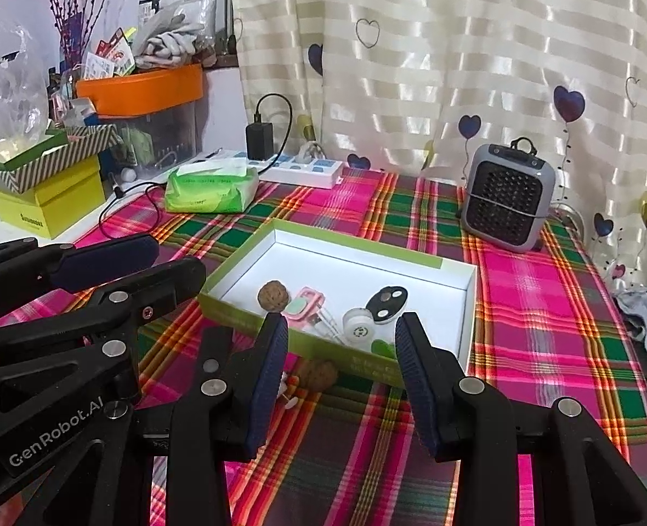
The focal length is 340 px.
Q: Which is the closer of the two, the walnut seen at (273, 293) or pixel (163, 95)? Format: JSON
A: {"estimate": "walnut seen at (273, 293)"}
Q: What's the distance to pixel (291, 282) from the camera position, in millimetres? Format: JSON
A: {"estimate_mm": 360}
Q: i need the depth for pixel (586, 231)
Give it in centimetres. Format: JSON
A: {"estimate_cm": 50.5}
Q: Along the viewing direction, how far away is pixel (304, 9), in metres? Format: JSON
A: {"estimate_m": 0.474}
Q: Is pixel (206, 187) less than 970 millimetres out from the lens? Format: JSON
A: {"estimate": true}
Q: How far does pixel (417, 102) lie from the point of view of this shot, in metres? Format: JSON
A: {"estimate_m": 0.522}
